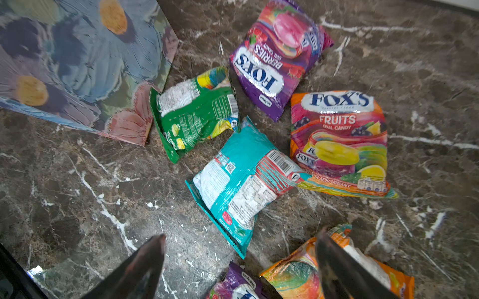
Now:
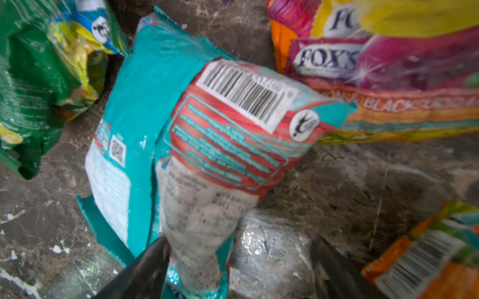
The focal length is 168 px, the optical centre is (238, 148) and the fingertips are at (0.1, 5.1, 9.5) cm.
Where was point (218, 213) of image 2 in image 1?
[264, 197]
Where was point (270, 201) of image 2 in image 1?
[274, 207]
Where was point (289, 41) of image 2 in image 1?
[295, 148]
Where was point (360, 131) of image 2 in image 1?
[313, 185]
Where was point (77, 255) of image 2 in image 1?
[162, 211]
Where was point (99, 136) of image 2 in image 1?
[220, 159]
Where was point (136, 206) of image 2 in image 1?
[227, 189]
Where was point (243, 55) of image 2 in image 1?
[277, 143]
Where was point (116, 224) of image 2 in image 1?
[210, 196]
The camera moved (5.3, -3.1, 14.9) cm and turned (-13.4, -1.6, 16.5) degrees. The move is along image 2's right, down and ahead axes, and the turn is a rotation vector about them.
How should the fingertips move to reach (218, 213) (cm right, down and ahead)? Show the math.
Match in image 1: (264, 197)
Lens distortion: small, but non-square pixels can throw off triangulation
Depth by eye ≈ 6.8 cm
Right of the camera = (x − centre x) × depth ÷ focal length = (218 − 238) × 6.8 ÷ 168 = -0.8 cm
Down from the camera = (y − centre y) × depth ÷ focal length = (213 − 148) × 6.8 ÷ 168 = 2.6 cm
Offset = (right, down, depth) − fingertips = (-0.8, 2.6, 6.8) − (0.1, 5.1, 9.5) = (-0.9, -2.5, -2.7) cm
If I closed now, would that point be between the fingertips? no
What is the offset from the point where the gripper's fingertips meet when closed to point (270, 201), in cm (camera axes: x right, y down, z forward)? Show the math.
Match in image 1: (274, 207)
Lens distortion: small, but non-square pixels can throw off triangulation
Depth by eye ≈ 11.4 cm
Right of the camera ≈ 2.2 cm
Down from the camera ≈ 3.4 cm
Offset = (right, down, depth) − fingertips = (2.2, 3.4, 11.4) − (0.1, 5.1, 9.5) = (2.1, -1.7, 1.9) cm
If I closed now, would that point be between the fingertips? no
